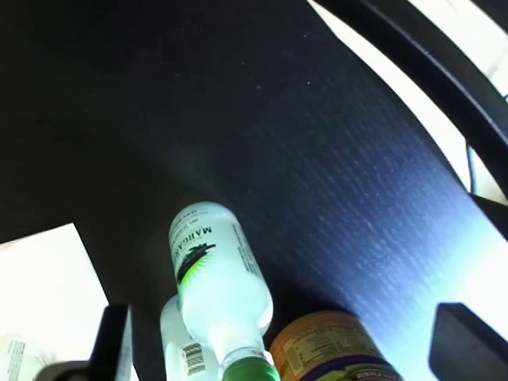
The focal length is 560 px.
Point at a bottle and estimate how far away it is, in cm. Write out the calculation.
Location: (224, 295)
Edge pixels: (188, 332), (269, 296)
Apparent span = √((269 − 188)² + (332 − 296)²) = 89 px
Physical span ≈ 4.5 cm
Distance from the camera = focal length × physical span ÷ apparent span = 560 × 4.5 ÷ 89 = 28.3 cm
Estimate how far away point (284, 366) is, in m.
0.40
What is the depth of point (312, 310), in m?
0.43
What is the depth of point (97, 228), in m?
0.37
